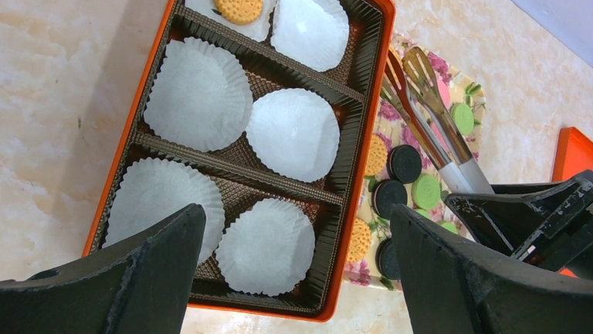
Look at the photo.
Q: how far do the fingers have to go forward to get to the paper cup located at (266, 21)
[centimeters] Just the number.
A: 24.2
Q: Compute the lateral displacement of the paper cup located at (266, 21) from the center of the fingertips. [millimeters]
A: 29 left
